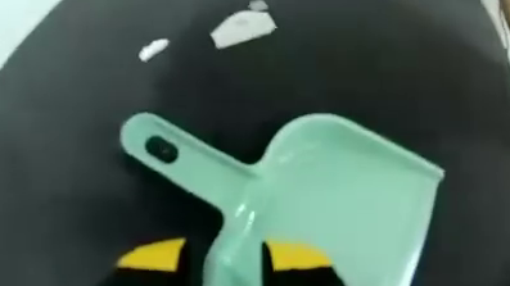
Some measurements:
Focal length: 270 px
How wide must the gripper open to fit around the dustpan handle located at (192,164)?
Best guess: 3 cm.
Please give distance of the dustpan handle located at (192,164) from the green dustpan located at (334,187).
I get 9 cm.
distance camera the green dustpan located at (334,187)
I'd say 15 cm.
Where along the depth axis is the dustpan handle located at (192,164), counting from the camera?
Maybe 15 cm.
